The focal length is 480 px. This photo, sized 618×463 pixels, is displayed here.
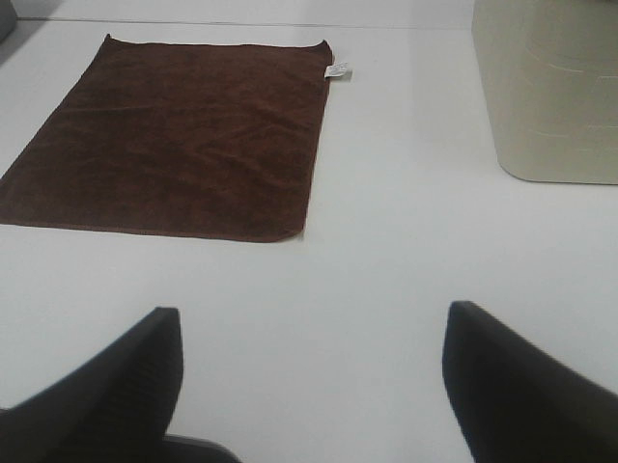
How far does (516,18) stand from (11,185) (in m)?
0.54

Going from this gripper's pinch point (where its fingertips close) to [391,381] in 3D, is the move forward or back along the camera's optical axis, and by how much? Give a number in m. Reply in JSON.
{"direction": "forward", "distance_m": 0.245}

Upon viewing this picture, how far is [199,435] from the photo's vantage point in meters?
0.35

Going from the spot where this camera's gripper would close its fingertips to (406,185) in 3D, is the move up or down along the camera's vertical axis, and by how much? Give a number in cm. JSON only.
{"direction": "up", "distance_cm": 6.2}

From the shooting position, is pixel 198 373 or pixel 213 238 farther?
pixel 213 238

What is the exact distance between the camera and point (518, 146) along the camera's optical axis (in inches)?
18.53

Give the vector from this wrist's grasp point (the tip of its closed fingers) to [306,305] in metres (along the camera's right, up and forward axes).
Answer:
(-0.002, -0.046, 0.292)

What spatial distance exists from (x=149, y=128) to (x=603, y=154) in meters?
0.48

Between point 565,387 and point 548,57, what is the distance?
37.3 cm

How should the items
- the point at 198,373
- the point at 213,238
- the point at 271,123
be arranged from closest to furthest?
the point at 198,373, the point at 213,238, the point at 271,123

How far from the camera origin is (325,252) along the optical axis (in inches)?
17.63

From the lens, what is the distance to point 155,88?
62.6 cm

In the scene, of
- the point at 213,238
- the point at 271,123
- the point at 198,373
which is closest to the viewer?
the point at 198,373

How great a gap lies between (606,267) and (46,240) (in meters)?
0.52

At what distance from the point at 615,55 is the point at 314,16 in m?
0.47

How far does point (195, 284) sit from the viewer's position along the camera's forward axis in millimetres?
433

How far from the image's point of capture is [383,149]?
1.764ft

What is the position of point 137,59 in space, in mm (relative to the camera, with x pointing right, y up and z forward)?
(-238, 216, 676)

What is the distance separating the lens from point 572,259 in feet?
1.40

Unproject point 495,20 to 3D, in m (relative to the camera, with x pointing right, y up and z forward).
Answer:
(0.201, 0.209, 0.524)

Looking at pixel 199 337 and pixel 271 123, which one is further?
pixel 271 123

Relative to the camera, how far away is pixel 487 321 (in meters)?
0.10

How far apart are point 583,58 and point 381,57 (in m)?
0.32

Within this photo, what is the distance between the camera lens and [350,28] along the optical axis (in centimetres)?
71.5

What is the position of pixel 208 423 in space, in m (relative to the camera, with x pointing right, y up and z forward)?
(-0.074, -0.152, 0.354)

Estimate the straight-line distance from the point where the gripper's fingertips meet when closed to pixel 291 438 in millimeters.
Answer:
257

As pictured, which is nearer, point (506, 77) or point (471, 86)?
point (506, 77)
